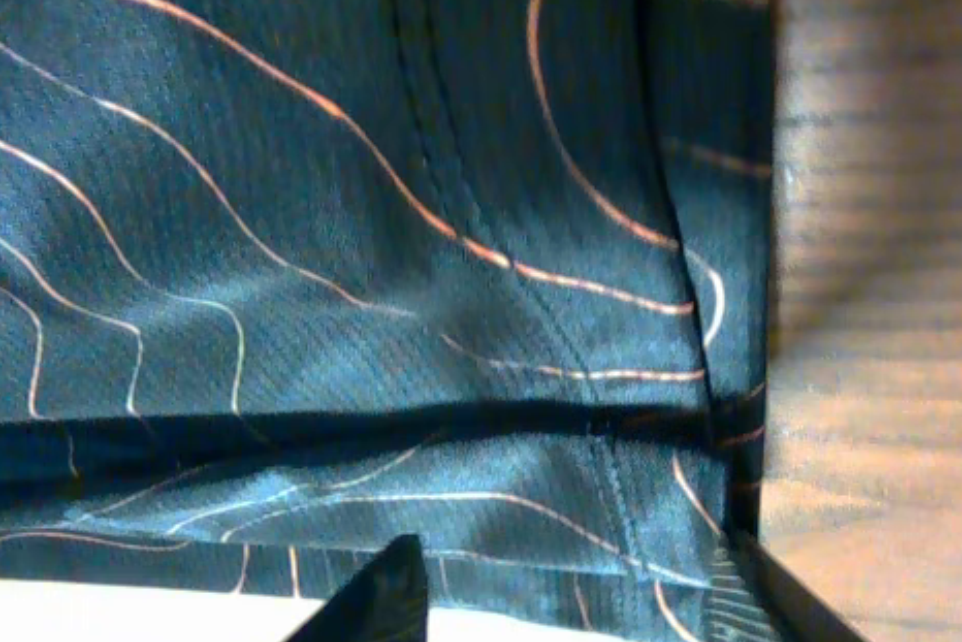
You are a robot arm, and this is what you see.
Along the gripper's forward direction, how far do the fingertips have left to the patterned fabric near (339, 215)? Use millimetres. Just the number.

16

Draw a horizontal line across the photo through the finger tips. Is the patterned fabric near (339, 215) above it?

yes

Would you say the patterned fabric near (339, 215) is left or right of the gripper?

left

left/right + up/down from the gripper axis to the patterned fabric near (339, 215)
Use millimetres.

left by 30, up by 49

